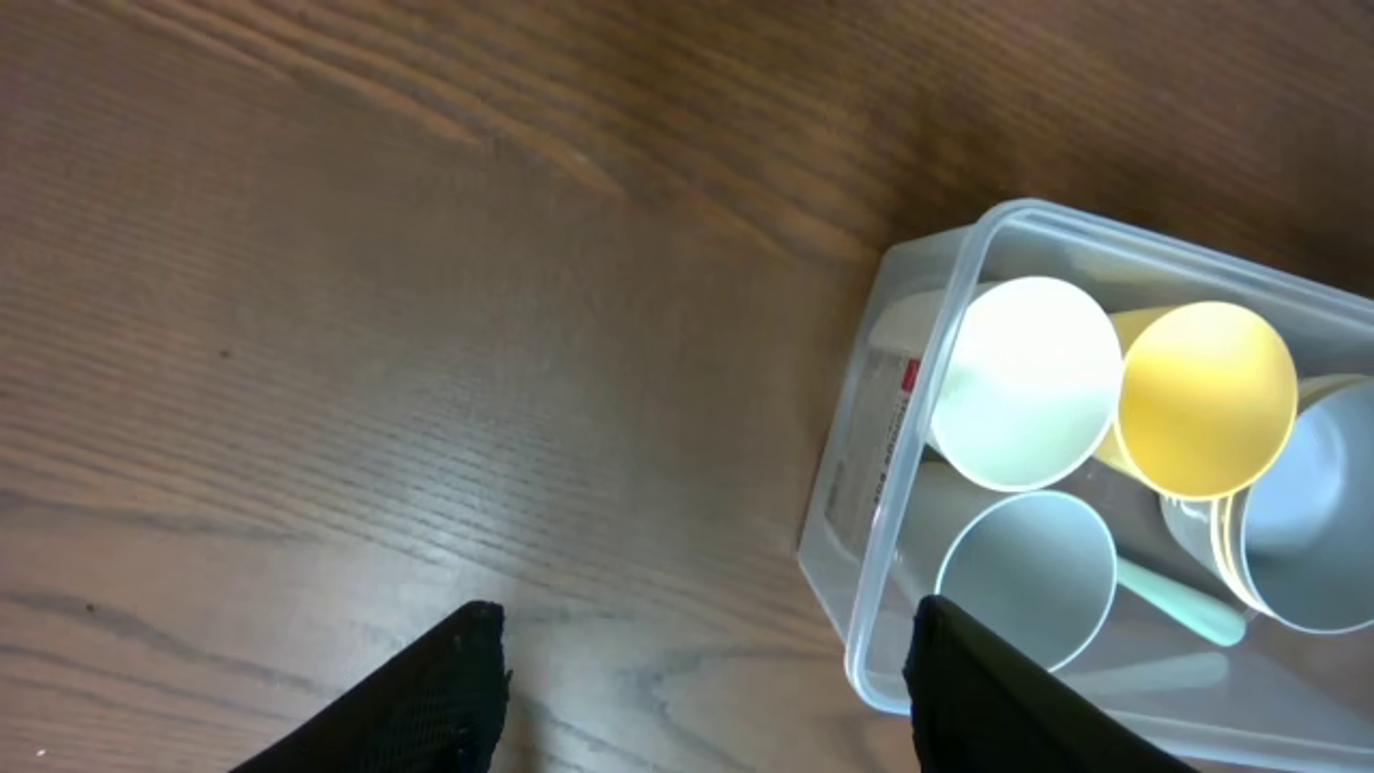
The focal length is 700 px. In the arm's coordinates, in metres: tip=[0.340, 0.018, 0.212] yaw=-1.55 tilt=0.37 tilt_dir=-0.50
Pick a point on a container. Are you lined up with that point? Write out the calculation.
Container: at (1261, 705)
Going straight down, the gripper lands at: (597, 395)
Offset right in the image ≈ 0.323 m
Offset up in the image ≈ -0.155 m
Image right, in the arm's axes = (cos(yaw), sin(yaw)) = (cos(-1.55), sin(-1.55)) = (0.021, -1.000)
Image up, in the arm's axes = (-sin(yaw), cos(yaw)) = (1.000, 0.021)
Move = offset right · image right + offset up · image up = 0.323 · (0.021, -1.000) + (-0.155) · (1.000, 0.021) = (-0.148, -0.326) m
Target = tip + move = (0.340, 0.018) + (-0.148, -0.326) = (0.192, -0.308) m
Length of the move = √((-0.148)² + (-0.326)²) = 0.358 m
Lined up (within 0.02 m)? 0.358 ≥ 0.02, so no
